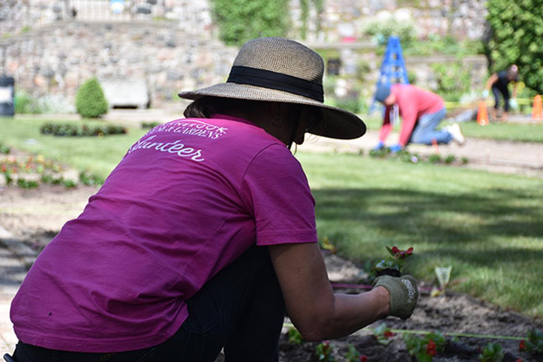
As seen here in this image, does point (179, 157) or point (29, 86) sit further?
point (29, 86)

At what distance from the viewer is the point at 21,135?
517 inches

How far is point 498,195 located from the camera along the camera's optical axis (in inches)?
269

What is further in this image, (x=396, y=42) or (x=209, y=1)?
(x=209, y=1)

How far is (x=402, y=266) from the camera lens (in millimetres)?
2684

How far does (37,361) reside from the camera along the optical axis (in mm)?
1883

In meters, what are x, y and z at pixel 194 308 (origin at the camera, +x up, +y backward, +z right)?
(-0.34, -2.01, -0.21)

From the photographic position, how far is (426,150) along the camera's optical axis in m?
11.7

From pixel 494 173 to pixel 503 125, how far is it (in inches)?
301

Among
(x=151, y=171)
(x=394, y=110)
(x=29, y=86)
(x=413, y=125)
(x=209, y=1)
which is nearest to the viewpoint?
(x=151, y=171)

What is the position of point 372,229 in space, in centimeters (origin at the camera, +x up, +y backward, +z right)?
(-33, -516, 69)

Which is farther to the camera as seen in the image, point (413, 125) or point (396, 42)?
point (396, 42)

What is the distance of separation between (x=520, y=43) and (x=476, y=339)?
18.5 meters

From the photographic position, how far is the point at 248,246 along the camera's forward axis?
6.93 ft

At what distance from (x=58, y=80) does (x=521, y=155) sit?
15.3 metres

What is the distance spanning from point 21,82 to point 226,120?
69.7ft

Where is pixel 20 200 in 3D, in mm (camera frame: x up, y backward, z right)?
(-174, -6723, -2260)

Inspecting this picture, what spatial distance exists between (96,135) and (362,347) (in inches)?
431

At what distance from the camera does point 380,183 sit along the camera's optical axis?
301 inches

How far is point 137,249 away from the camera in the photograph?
73.3 inches

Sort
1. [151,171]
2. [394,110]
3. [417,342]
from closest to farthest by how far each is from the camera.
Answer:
[151,171], [417,342], [394,110]

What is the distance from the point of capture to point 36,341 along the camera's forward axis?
1.85m

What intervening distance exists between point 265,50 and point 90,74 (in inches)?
832
